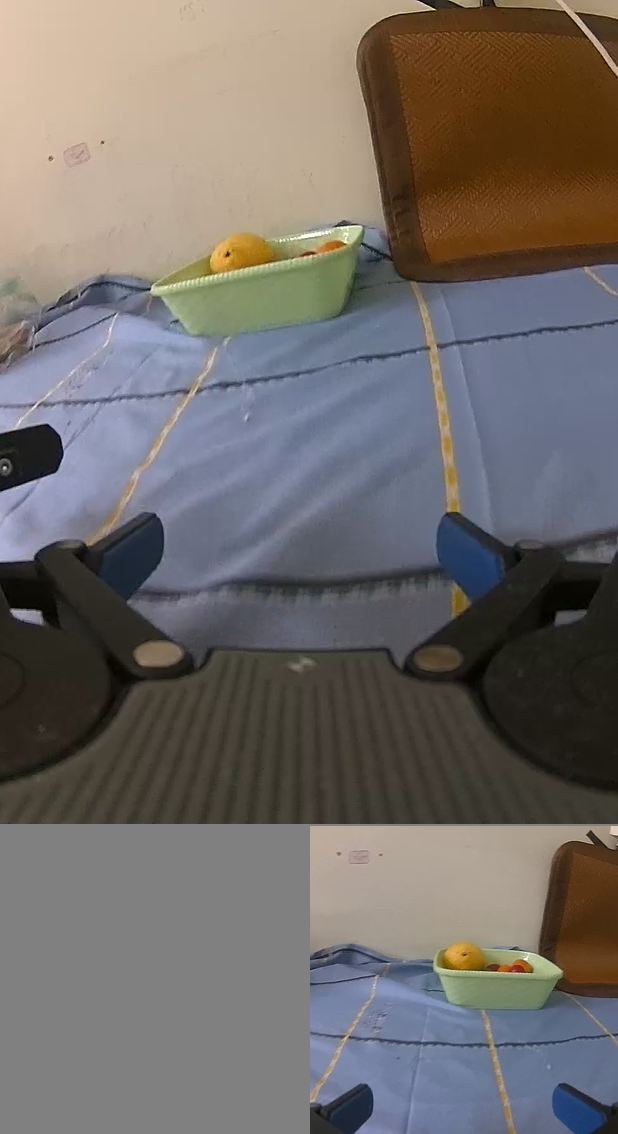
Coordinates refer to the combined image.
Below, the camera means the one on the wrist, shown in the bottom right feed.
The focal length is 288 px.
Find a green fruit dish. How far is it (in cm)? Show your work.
Location: (495, 988)
Endpoints: (439, 977), (557, 980)
Span in pixels = √((557 - 439)² + (980 - 977)²) = 118 px
Physical span ≈ 15.2 cm
Depth = focal length · physical span / span in pixels = 288 · 15.2 / 118 = 37.1 cm
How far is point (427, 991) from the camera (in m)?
0.408
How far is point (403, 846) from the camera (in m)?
0.422
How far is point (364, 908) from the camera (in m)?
0.464
